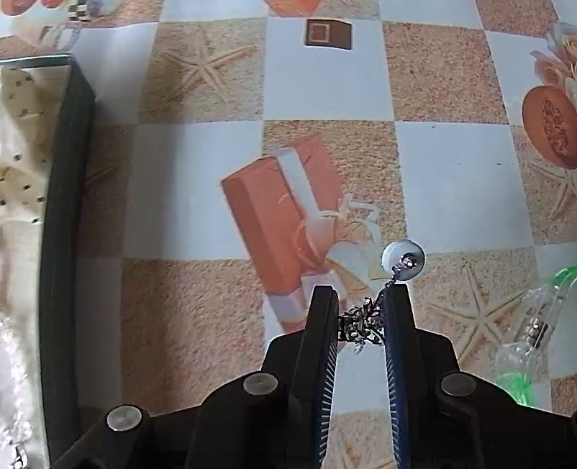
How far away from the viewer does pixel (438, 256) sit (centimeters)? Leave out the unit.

19.1

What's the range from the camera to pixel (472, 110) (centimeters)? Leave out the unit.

21.0

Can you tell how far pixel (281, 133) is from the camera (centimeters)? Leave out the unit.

20.6

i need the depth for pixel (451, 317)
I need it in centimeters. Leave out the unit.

18.4

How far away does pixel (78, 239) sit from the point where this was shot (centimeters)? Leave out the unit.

19.2

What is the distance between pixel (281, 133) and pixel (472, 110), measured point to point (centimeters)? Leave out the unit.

10.0

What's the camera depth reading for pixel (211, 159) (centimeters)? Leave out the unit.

20.3

